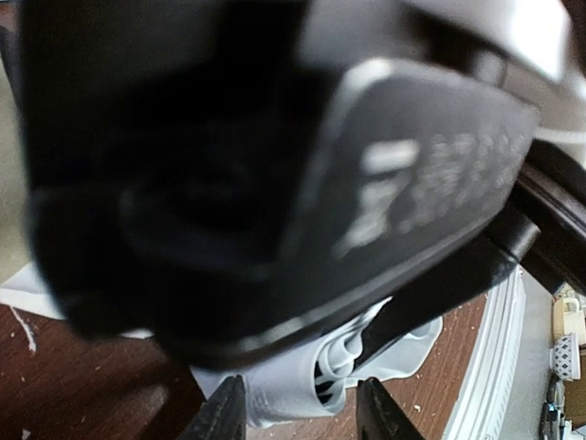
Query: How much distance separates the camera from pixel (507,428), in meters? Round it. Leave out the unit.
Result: 0.27
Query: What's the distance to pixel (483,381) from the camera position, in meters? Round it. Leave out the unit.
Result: 0.24
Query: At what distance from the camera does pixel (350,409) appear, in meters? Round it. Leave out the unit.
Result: 0.14
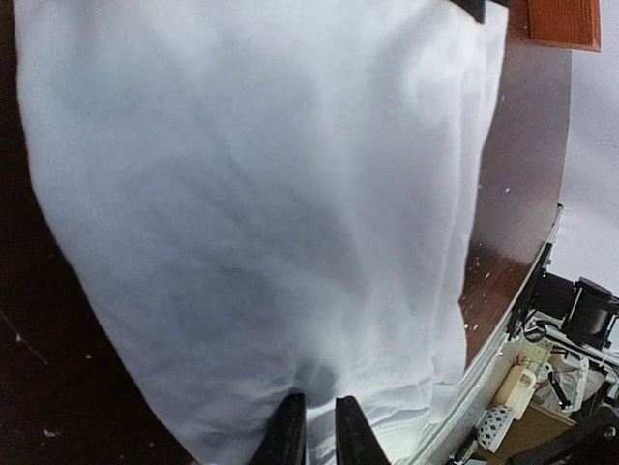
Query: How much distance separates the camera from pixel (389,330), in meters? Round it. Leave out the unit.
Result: 0.09
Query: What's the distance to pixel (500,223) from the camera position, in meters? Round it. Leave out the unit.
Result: 0.21
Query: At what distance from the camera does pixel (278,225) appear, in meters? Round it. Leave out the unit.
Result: 0.06
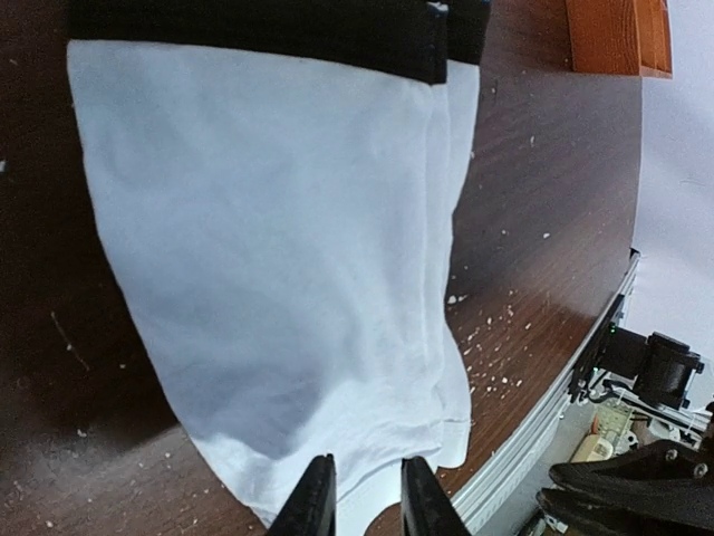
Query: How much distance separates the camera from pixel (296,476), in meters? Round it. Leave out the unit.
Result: 0.11
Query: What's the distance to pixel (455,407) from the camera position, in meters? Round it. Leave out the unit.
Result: 0.13
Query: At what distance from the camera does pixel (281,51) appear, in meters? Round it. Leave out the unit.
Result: 0.06
